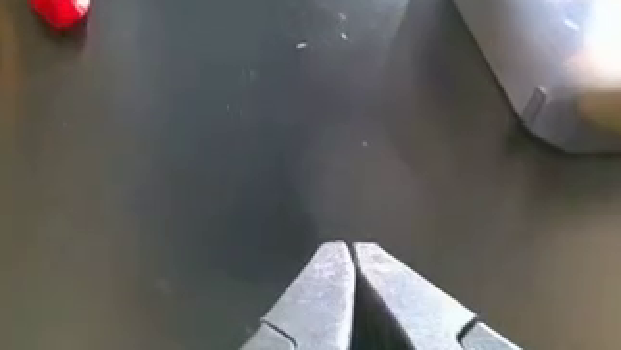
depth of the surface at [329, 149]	260 millimetres
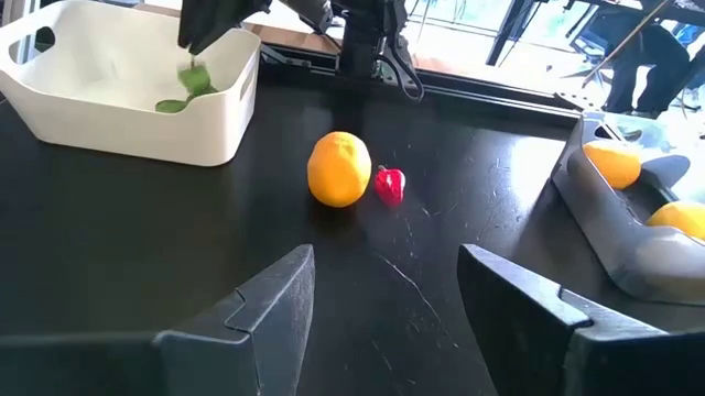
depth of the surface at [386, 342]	248 millimetres
